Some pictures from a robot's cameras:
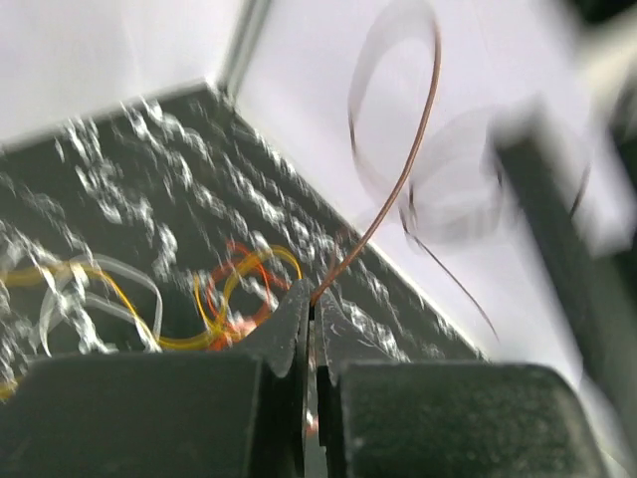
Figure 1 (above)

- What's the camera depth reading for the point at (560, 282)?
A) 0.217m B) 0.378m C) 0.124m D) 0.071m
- C)
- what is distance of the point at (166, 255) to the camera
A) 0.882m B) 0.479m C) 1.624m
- B)
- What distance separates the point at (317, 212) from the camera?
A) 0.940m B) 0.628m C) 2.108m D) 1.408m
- B)
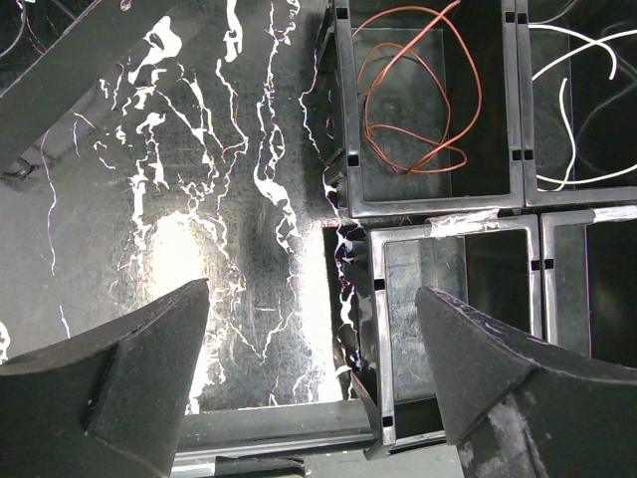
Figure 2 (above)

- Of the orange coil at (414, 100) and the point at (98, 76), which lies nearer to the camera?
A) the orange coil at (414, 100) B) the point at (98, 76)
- B)
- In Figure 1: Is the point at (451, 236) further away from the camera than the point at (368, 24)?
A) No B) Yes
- B)
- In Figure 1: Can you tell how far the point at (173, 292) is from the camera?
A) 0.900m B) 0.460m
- B)
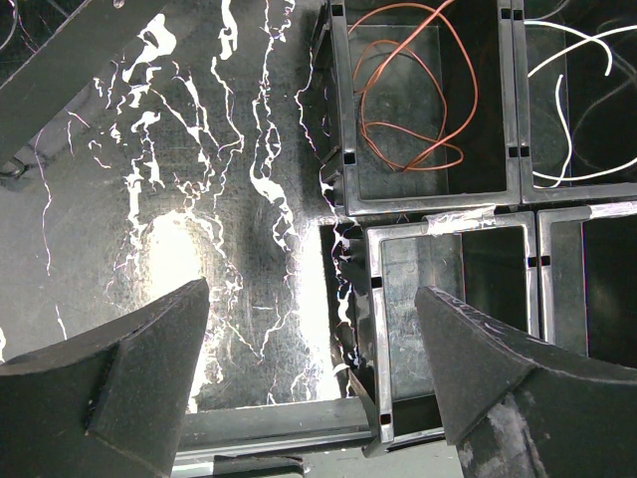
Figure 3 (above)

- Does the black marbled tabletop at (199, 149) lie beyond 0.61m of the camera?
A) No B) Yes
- A)
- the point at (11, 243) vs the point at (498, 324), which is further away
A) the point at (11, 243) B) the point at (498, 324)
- A)
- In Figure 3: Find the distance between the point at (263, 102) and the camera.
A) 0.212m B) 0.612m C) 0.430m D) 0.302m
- D)
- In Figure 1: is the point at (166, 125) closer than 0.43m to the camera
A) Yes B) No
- B)
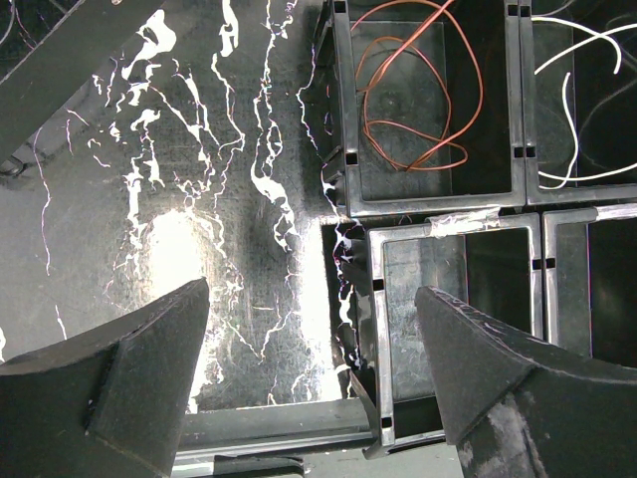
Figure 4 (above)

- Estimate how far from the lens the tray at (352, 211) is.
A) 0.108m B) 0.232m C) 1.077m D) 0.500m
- B)
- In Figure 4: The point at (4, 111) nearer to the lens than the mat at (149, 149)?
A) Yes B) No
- A)
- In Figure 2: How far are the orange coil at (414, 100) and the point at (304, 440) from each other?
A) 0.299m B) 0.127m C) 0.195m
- A)
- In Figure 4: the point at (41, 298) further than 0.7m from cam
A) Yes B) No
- B)
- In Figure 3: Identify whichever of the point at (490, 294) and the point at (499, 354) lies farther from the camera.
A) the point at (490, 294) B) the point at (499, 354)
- A)
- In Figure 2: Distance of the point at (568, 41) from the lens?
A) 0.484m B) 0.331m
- B)
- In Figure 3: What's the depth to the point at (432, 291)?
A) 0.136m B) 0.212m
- A)
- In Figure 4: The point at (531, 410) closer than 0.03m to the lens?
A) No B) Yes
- A)
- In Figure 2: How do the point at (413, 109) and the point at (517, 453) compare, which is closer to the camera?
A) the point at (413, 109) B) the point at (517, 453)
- B)
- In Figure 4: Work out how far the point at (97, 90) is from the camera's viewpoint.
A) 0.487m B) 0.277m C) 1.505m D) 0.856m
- B)
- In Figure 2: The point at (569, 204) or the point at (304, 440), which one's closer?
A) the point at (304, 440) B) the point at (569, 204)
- B)
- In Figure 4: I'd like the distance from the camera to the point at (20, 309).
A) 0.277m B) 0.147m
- A)
